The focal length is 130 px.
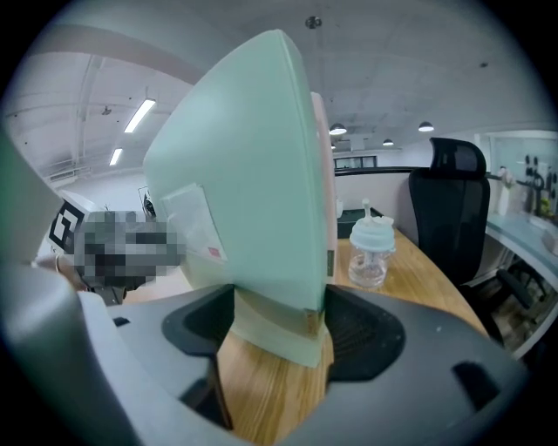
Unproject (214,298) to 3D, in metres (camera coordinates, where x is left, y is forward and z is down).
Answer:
(0.037, 0.064, 0.044)

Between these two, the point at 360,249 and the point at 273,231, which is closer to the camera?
the point at 273,231

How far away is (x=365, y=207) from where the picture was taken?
21.1 centimetres

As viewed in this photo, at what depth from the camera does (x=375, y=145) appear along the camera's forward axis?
13.548 ft

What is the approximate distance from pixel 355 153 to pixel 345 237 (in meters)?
5.65

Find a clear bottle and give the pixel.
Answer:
(370, 253)

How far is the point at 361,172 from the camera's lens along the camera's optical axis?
19.86 inches

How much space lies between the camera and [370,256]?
23.4 cm

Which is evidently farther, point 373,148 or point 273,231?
point 373,148

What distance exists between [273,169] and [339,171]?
0.60m

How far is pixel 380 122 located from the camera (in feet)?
11.61

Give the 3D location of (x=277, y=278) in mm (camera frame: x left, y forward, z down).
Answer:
(1, 70, 32)

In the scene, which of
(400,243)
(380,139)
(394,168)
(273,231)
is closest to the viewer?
(273,231)

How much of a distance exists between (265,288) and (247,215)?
0.159 feet

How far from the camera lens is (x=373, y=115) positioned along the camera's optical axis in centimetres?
322.7

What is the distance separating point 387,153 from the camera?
407.2 centimetres

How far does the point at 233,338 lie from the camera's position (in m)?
0.19

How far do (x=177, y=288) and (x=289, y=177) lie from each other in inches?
15.86
